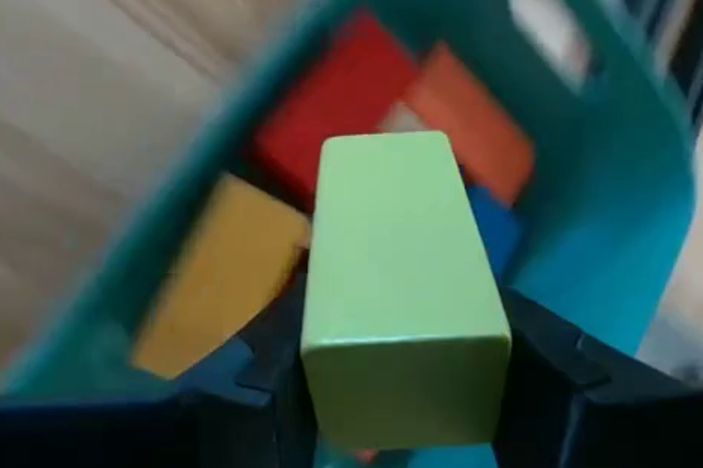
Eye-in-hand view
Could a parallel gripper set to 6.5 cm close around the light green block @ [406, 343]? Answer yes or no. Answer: Yes.
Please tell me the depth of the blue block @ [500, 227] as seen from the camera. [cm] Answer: 19.8 cm.
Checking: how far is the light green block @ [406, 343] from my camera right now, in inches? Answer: 2.8 in.
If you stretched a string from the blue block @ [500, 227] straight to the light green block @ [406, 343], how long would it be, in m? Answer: 0.138 m.
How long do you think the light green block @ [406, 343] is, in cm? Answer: 6.5 cm.
